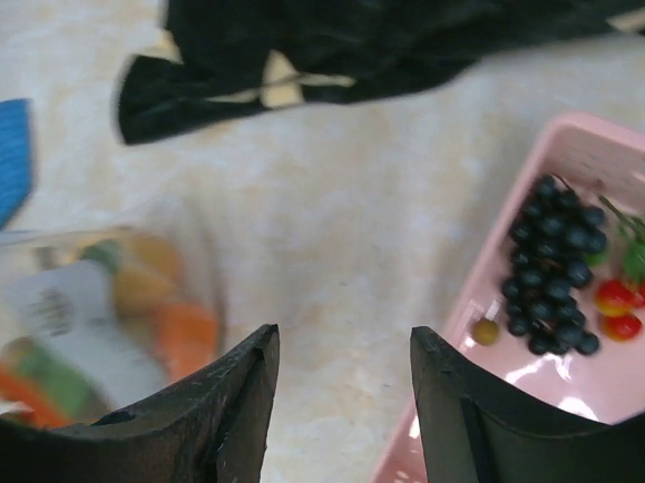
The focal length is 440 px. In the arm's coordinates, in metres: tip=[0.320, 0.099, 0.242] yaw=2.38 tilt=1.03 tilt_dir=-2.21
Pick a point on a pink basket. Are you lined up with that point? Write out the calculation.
Pink basket: at (642, 171)
Where the gripper would land, going straight down: (405, 332)
Error right in the image ~ 0.167 m
Error up in the image ~ 0.107 m
Image right, in the arm's axes = (cos(yaw), sin(yaw)) = (cos(2.38), sin(2.38)) = (-0.724, 0.690)
Image up, in the arm's axes = (-sin(yaw), cos(yaw)) = (-0.690, -0.724)
Move = error right * image right + error up * image up = 0.167 * (-0.724, 0.690) + 0.107 * (-0.690, -0.724) = (-0.195, 0.038) m
Goal = tip + move = (0.320, 0.099) + (-0.195, 0.038) = (0.125, 0.137) m
Length of the move = sqrt((-0.195)**2 + 0.038**2) = 0.199 m
Lined up (within 0.02 m)? 0.199 >= 0.02, so no
